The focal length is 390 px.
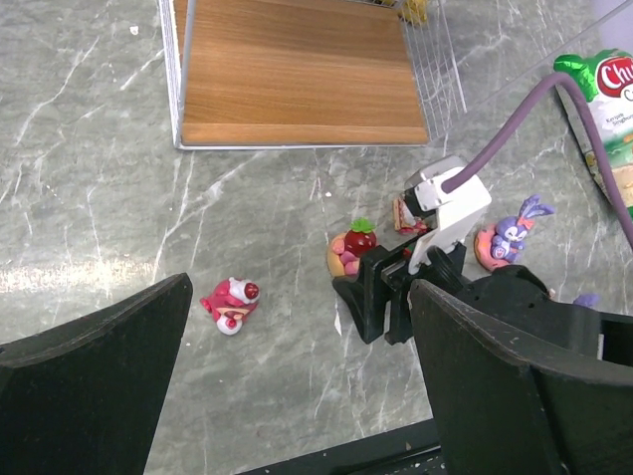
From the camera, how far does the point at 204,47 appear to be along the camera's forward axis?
39.9cm

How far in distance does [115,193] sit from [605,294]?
0.653m

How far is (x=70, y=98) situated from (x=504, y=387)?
414 mm

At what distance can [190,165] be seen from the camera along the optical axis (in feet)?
1.252

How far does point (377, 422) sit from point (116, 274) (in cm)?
29.1

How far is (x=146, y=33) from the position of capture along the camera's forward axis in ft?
1.292

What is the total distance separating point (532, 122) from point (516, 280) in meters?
0.481

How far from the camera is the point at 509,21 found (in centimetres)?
61.8

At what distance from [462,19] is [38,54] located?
545 millimetres

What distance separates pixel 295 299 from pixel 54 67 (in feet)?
1.027

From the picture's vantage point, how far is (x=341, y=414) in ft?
1.263

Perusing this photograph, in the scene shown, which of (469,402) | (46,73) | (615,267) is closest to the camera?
(469,402)

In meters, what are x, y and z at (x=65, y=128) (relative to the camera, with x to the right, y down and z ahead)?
(-0.227, -0.098, 0.347)

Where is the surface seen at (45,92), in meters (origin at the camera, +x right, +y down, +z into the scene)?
(-0.245, -0.131, 0.347)

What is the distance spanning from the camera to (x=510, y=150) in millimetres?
554

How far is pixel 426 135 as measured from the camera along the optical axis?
19.06 inches

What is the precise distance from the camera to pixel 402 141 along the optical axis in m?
0.470

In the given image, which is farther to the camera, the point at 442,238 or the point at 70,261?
the point at 70,261

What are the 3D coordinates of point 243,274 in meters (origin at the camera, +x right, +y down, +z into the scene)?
(-0.071, 0.036, 0.378)

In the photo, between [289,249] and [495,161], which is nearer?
[289,249]

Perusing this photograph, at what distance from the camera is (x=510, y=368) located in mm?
72

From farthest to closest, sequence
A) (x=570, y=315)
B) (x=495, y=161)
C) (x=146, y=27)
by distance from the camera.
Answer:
(x=495, y=161), (x=146, y=27), (x=570, y=315)
